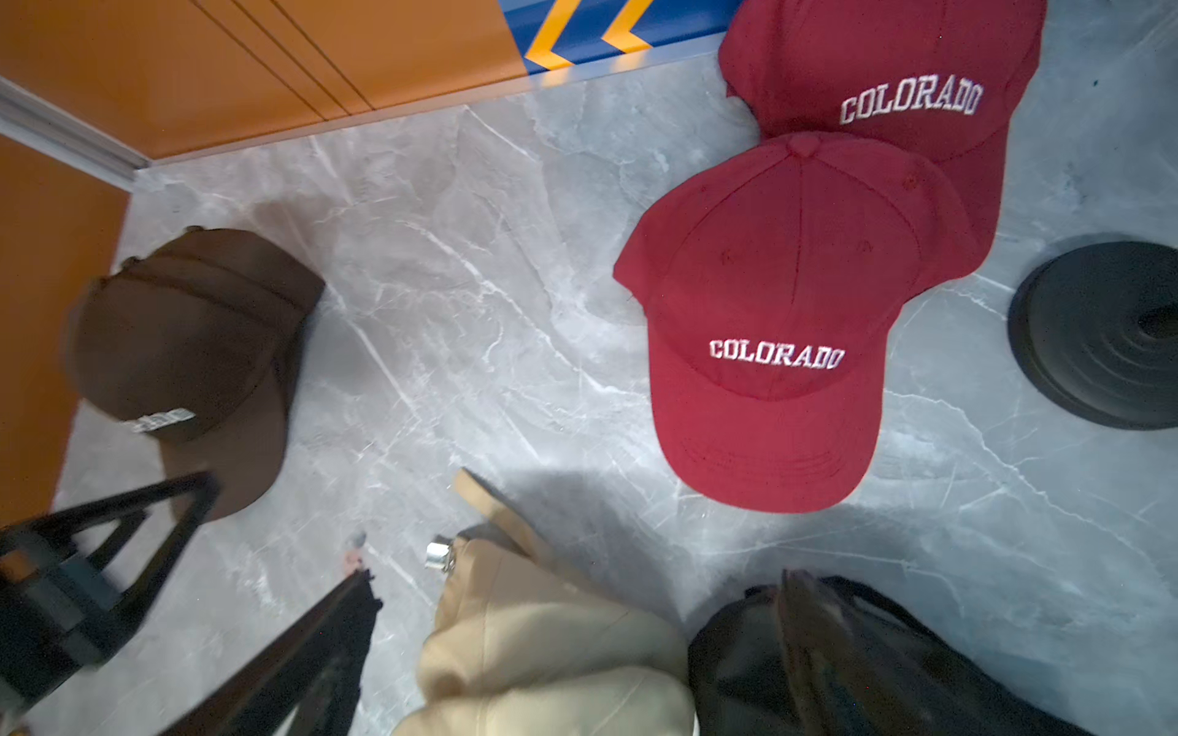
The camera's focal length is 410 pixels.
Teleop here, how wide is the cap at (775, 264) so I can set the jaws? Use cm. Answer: 19.9
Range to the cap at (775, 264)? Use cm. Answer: 22.9
